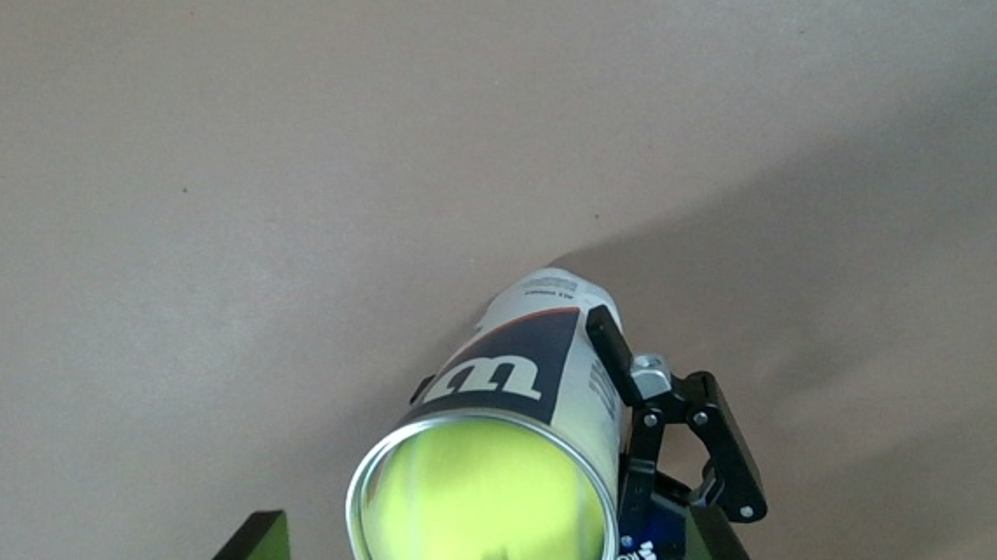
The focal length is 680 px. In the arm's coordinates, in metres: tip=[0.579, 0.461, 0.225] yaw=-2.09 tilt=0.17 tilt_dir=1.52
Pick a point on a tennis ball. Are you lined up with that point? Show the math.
Tennis ball: pixel (484, 524)
Spot straight below the gripper: (517, 442)
Gap right in the picture ≈ -0.011 m
Gap up in the picture ≈ -0.026 m
Picture right, in the arm's axes = (cos(yaw), sin(yaw)) = (cos(-2.09), sin(-2.09)) = (-0.496, -0.868)
Picture up, in the arm's axes = (-sin(yaw), cos(yaw)) = (0.868, -0.496)
Move = gap right × picture right + gap up × picture up = -0.011 × (-0.496, -0.868) + (-0.026) × (0.868, -0.496) = (-0.017, 0.022) m
New position = tip + move = (0.579, 0.461) + (-0.017, 0.022) = (0.562, 0.483) m
Distance to move = √((-0.017)² + 0.022²) = 0.028 m
Lined up (within 0.02 m)? 0.028 ≥ 0.02, so no
